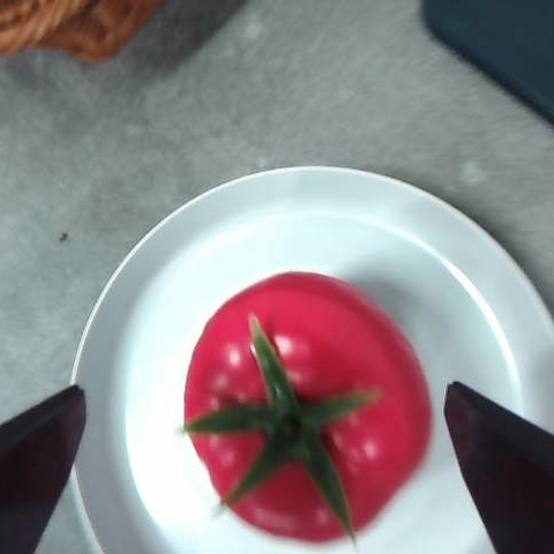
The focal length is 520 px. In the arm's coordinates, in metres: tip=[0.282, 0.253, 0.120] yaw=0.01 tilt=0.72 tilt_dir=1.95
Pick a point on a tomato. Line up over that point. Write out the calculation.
Tomato: pixel (305, 404)
Going straight down, the gripper lands at: (289, 404)
Gap right in the image ~ 0.003 m
Gap up in the image ~ 0.001 m
Image right, in the arm's axes = (cos(yaw), sin(yaw)) = (cos(0.01), sin(0.01)) = (1.000, 0.010)
Image up, in the arm's axes = (-sin(yaw), cos(yaw)) = (-0.010, 1.000)
Move = gap right * image right + gap up * image up = 0.003 * (1.000, 0.010) + 0.001 * (-0.010, 1.000) = (0.003, 0.001) m
Target = tip + move = (0.282, 0.253) + (0.003, 0.001) = (0.285, 0.254) m
Length of the move = sqrt(0.003**2 + 0.001**2) = 0.003 m
Lined up to begin with (within 0.02 m)? 0.003 < 0.02, so yes
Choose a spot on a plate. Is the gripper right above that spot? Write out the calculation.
Plate: pixel (268, 219)
Going straight down, the gripper lands at: (289, 404)
Gap right in the image ~ -0.024 m
Gap up in the image ~ 0.079 m
Image right, in the arm's axes = (cos(yaw), sin(yaw)) = (cos(0.01), sin(0.01)) = (1.000, 0.010)
Image up, in the arm's axes = (-sin(yaw), cos(yaw)) = (-0.010, 1.000)
Move = gap right * image right + gap up * image up = -0.024 * (1.000, 0.010) + 0.079 * (-0.010, 1.000) = (-0.025, 0.079) m
Target = tip + move = (0.282, 0.253) + (-0.025, 0.079) = (0.257, 0.332) m
Length of the move = sqrt((-0.025)**2 + 0.079**2) = 0.083 m
Lined up (within 0.02 m)? 0.083 >= 0.02, so no
